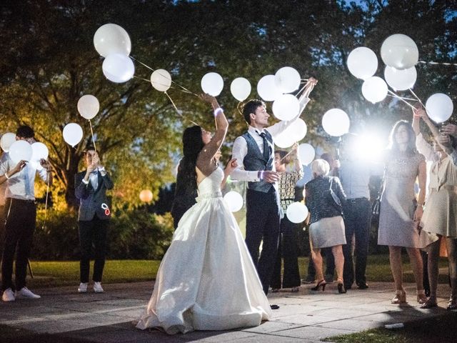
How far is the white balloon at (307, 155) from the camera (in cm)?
1035.9
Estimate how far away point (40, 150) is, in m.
8.477
